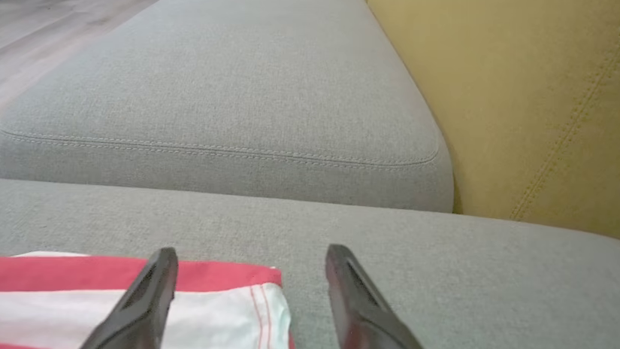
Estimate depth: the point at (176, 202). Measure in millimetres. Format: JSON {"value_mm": 250}
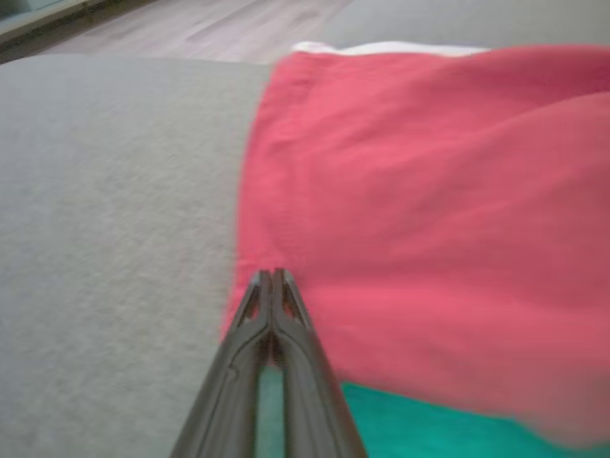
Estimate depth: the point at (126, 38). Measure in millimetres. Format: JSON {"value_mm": 1603}
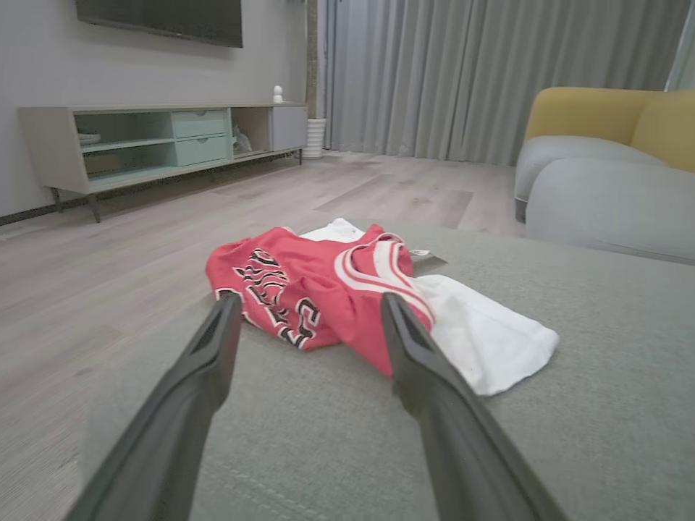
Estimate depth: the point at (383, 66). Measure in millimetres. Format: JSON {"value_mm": 3566}
